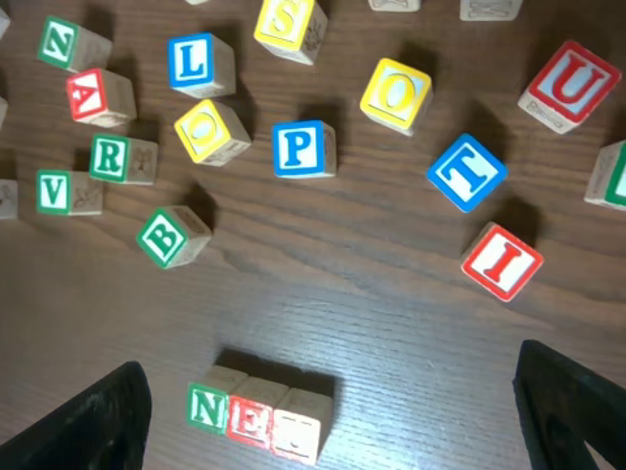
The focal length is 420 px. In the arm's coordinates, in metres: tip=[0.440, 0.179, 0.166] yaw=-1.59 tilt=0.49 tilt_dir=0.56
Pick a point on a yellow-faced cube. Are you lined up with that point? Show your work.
Yellow-faced cube: at (397, 98)
Spot straight below the gripper: (398, 284)
Gap right in the image ≈ 0.001 m
Gap up in the image ≈ 0.102 m
Image right, in the arm's axes = (cos(yaw), sin(yaw)) = (cos(-1.59), sin(-1.59)) = (-0.019, -1.000)
Image up, in the arm's axes = (-sin(yaw), cos(yaw)) = (1.000, -0.019)
Move = gap right × image right + gap up × image up = 0.001 × (-0.019, -1.000) + 0.102 × (1.000, -0.019) = (0.102, -0.003) m
New position = tip + move = (0.440, 0.179) + (0.102, -0.003) = (0.542, 0.176) m
Length of the move = √(0.102² + (-0.003)²) = 0.102 m
Lined up (within 0.02 m)? 0.102 ≥ 0.02, so no
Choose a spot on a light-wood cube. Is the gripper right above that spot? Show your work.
Light-wood cube: at (292, 21)
Spot straight below the gripper: (398, 284)
Gap right in the image ≈ -0.057 m
Gap up in the image ≈ 0.149 m
Image right, in the arm's axes = (cos(yaw), sin(yaw)) = (cos(-1.59), sin(-1.59)) = (-0.019, -1.000)
Image up, in the arm's axes = (-sin(yaw), cos(yaw)) = (1.000, -0.019)
Move = gap right × image right + gap up × image up = -0.057 × (-0.019, -1.000) + 0.149 × (1.000, -0.019) = (0.150, 0.054) m
New position = tip + move = (0.440, 0.179) + (0.150, 0.054) = (0.590, 0.233) m
Length of the move = √(0.150² + 0.054²) = 0.159 m
Lined up (within 0.02 m)? 0.159 ≥ 0.02, so no
